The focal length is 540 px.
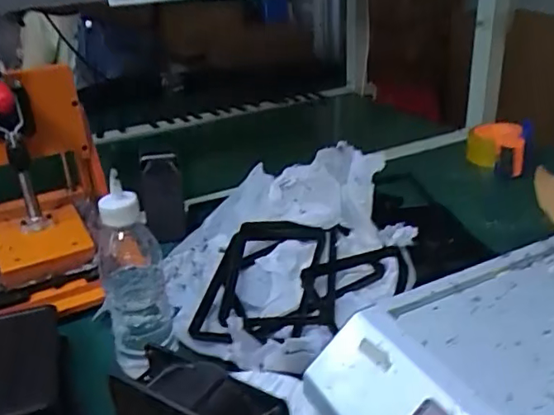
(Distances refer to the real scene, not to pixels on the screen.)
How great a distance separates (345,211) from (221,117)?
31.64 inches

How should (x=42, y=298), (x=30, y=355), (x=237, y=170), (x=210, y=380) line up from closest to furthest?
(x=210, y=380) < (x=30, y=355) < (x=42, y=298) < (x=237, y=170)

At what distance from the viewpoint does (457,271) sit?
17.21 inches

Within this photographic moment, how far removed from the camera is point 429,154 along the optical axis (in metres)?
1.054

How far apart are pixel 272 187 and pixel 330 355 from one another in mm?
339

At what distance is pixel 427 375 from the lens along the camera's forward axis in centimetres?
34.3

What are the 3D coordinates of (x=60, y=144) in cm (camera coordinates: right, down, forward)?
(-29.2, -8.5, 73.3)

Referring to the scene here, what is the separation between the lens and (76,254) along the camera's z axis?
0.633 m

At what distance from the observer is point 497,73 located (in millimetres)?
1044

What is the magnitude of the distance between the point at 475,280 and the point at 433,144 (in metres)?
0.727

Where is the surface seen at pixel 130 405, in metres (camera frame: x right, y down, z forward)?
(-0.098, 0.132, 0.363)

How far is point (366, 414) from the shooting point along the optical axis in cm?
35.0

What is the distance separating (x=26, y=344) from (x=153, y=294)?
0.118 metres

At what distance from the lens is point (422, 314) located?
39.3 cm

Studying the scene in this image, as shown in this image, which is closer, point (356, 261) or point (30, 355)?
point (30, 355)

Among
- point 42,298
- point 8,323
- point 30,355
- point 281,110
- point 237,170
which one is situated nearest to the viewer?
point 30,355

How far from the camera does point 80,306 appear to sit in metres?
0.614

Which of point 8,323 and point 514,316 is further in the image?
point 8,323

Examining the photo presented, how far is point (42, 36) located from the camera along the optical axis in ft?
6.234

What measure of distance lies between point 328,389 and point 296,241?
28.0cm

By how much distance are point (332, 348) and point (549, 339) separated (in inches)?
5.75

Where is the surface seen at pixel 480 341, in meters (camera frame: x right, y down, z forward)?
(0.136, 0.090, 0.364)

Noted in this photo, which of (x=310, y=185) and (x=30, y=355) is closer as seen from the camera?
(x=30, y=355)
